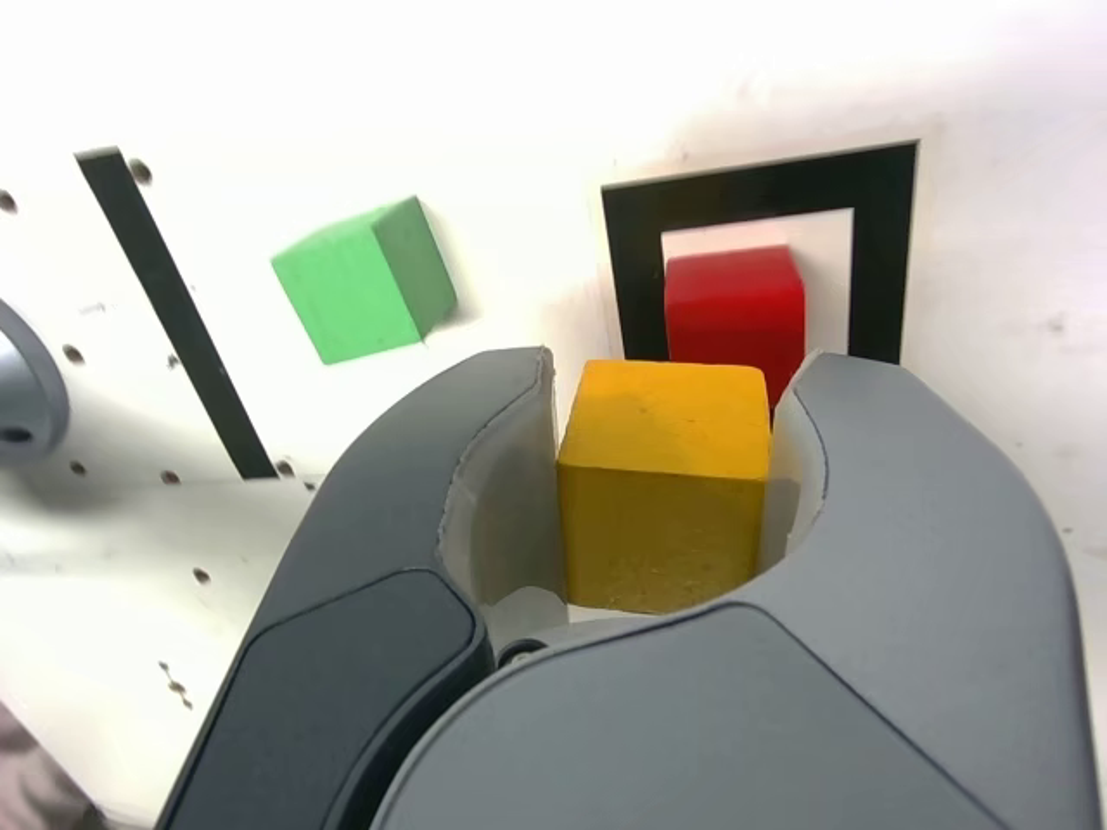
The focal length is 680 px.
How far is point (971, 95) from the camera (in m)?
0.194
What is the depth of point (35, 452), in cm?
31.5
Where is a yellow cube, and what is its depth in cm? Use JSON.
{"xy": [632, 528], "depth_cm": 12.0}
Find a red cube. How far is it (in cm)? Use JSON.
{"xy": [732, 301], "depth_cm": 19.6}
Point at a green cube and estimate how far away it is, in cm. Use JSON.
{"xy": [367, 284], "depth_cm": 21.1}
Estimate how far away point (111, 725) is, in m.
0.467
